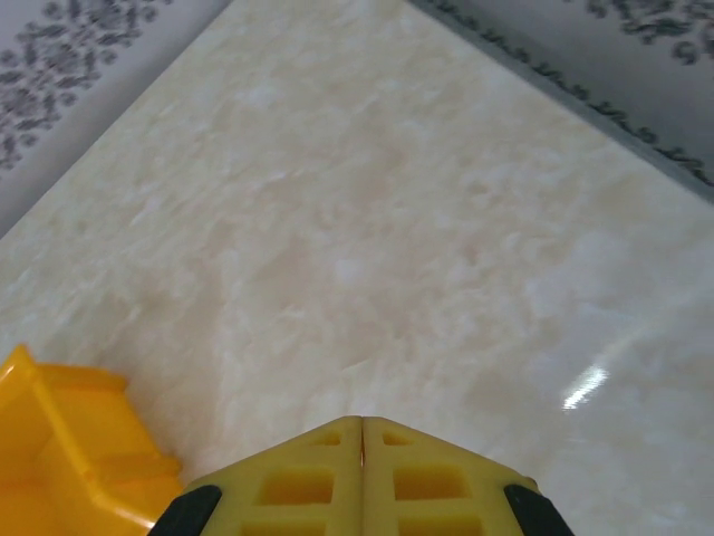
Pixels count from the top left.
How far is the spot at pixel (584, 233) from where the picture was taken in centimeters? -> Looking through the camera, the spot at pixel (584, 233) is about 27.0 cm away.
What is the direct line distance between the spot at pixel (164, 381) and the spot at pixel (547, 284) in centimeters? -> distance from the spot at pixel (164, 381) to the spot at pixel (547, 284) is roughly 29.7 cm
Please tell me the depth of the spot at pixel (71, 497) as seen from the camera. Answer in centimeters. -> From where the picture was taken, the spot at pixel (71, 497) is about 35.0 cm away.
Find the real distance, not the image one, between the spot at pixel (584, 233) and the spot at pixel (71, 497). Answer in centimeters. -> From the spot at pixel (584, 233) to the spot at pixel (71, 497) it is 43.1 cm.
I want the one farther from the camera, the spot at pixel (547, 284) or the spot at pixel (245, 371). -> Between the spot at pixel (547, 284) and the spot at pixel (245, 371), the object deeper in the scene is the spot at pixel (245, 371).
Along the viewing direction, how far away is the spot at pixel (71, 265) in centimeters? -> The estimated depth of the spot at pixel (71, 265) from the camera is 43.3 cm.
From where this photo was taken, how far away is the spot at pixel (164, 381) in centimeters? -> Seen from the camera, the spot at pixel (164, 381) lies at a depth of 35.4 cm.
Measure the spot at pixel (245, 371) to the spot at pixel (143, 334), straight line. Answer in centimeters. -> The spot at pixel (245, 371) and the spot at pixel (143, 334) are 11.2 cm apart.
